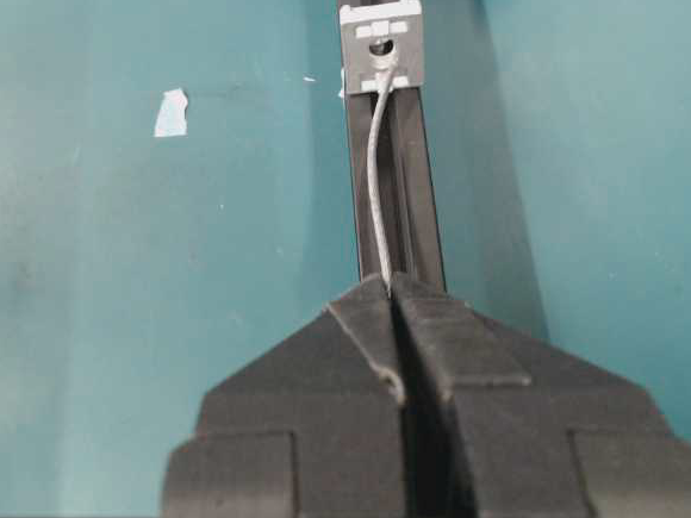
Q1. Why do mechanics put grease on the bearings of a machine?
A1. Grease reduces friction and wear between the moving parts.

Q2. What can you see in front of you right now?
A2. I see my dark gripper fingers at the end of a thin grey cable, which leads up to a silvery metal piece on a dark slotted rail lying on a blue-green surface.

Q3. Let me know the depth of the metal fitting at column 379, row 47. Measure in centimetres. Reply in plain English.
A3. Depth: 19.0 cm.

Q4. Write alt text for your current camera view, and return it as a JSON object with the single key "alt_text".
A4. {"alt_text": "Dark gripper fingers holding the end of a thin grey cable that runs to a metal fitting on a dark rail, over a blue-green surface."}

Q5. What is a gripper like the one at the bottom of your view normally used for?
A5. It is used for grasping, holding and moving objects.

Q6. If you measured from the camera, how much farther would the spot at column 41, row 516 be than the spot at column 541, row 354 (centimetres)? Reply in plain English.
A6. Roughly 10.0 cm.

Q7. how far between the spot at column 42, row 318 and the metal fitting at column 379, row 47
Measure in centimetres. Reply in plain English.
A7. It comes to 12.4 cm.

